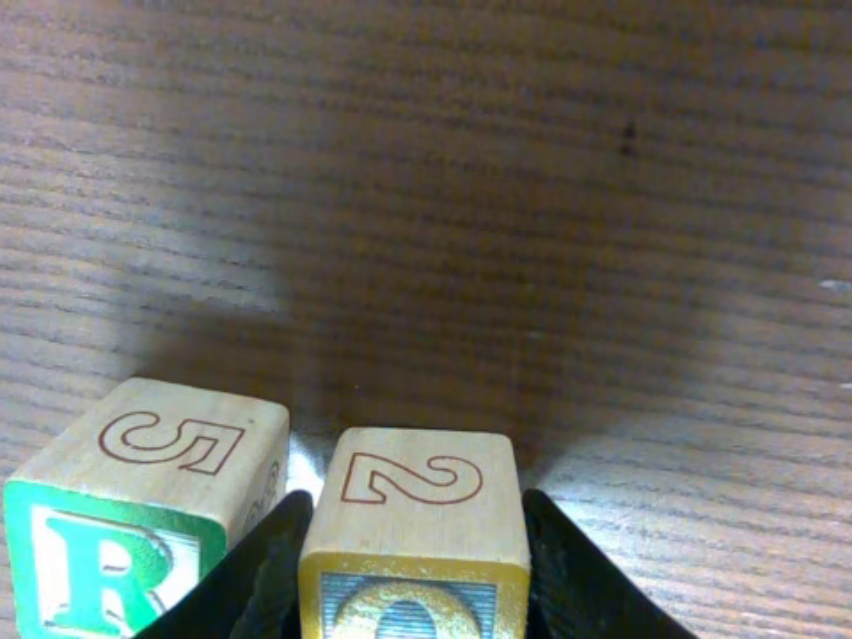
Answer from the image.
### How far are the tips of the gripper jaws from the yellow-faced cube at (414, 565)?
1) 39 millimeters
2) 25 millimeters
2

